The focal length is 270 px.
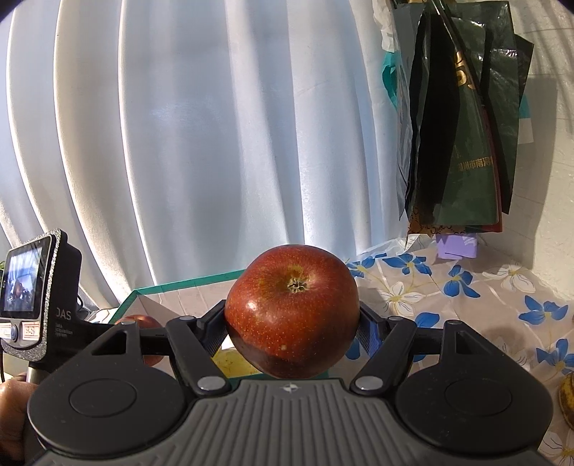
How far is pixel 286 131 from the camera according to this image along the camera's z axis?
0.483m

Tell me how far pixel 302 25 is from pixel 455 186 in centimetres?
40.5

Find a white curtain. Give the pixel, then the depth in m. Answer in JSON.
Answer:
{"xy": [215, 143], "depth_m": 0.467}

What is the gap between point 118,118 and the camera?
397mm

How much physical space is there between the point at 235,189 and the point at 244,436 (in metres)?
0.500

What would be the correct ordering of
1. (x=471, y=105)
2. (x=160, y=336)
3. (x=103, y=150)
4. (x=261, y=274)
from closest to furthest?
(x=160, y=336)
(x=261, y=274)
(x=471, y=105)
(x=103, y=150)

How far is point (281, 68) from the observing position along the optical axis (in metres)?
0.434

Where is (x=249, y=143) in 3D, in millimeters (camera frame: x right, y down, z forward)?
(-78, -185, 480)

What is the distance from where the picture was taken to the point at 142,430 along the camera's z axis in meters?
0.036

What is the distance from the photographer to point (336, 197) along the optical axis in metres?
0.535

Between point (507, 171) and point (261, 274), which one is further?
point (507, 171)

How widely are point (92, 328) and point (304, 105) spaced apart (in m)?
0.479

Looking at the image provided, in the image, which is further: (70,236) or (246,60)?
(70,236)

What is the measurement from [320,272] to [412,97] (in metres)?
0.278

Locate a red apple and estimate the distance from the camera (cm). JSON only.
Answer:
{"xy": [292, 315], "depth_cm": 9.6}

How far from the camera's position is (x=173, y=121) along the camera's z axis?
0.426m

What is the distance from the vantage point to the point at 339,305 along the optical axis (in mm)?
102

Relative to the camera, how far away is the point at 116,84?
1.209 feet

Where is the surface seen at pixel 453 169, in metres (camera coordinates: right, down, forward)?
(0.222, -0.097, 0.306)
